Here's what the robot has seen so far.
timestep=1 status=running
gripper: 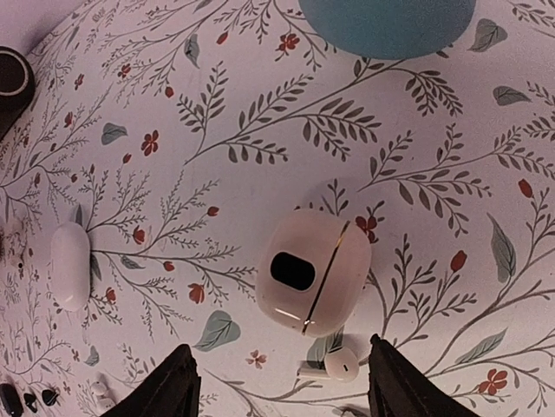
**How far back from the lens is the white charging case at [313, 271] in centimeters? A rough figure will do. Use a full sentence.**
Measured from the camera, the white charging case at [313, 271] is 11 cm away.

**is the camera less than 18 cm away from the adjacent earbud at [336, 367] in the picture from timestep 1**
yes

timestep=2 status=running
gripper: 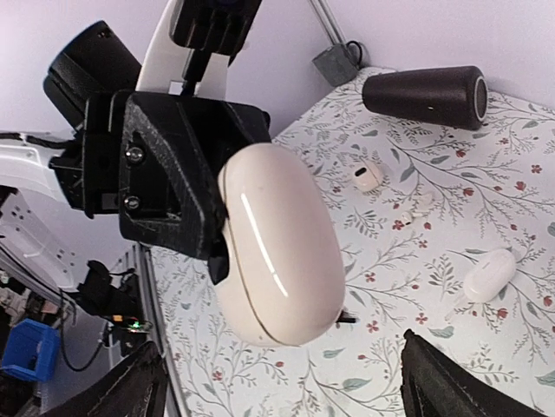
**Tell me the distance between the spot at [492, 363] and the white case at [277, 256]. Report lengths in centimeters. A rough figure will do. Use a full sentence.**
Between the spot at [492, 363] and the white case at [277, 256], the distance is 28 cm.

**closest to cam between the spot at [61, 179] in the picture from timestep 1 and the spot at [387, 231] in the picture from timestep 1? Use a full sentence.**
Between the spot at [61, 179] in the picture from timestep 1 and the spot at [387, 231] in the picture from timestep 1, the lens is nearest to the spot at [387, 231] in the picture from timestep 1.

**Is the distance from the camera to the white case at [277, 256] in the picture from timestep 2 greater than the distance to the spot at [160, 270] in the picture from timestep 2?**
no

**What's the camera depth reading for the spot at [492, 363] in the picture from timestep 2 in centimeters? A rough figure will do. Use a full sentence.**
From where the picture was taken, the spot at [492, 363] in the picture from timestep 2 is about 20 cm away.

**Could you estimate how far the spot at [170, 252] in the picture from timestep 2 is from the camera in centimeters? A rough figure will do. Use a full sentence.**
The camera is separated from the spot at [170, 252] in the picture from timestep 2 by 59 cm.

